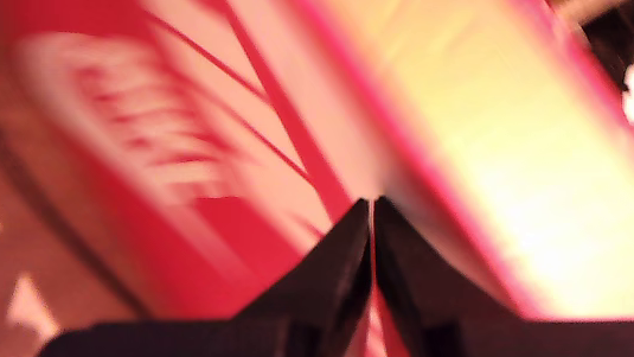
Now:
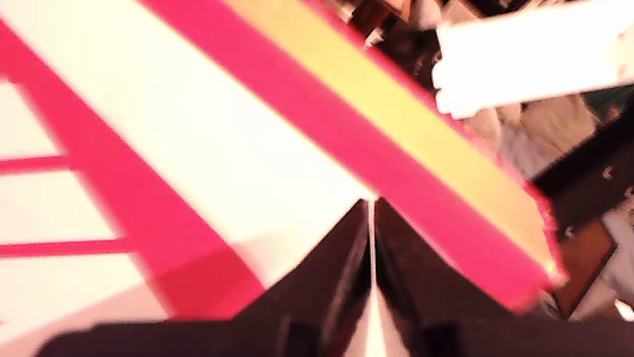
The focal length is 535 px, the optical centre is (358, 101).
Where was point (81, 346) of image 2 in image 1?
on the gripper
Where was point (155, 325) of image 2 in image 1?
on the gripper
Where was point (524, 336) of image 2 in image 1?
on the gripper
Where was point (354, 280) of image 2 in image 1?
on the gripper
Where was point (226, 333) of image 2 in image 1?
on the gripper
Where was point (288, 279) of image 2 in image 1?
on the gripper
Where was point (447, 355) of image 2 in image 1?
on the gripper
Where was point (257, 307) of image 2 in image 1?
on the gripper
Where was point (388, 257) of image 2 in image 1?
on the gripper
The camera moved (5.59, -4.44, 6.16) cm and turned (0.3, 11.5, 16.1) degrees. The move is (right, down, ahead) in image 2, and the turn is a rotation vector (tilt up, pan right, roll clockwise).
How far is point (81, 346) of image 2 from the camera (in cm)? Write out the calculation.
In image 1: it moves with the camera, so can't triangulate
Estimated depth ~ 5.6 cm
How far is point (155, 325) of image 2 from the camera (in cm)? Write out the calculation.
In image 1: it moves with the camera, so can't triangulate
Estimated depth ~ 5.8 cm
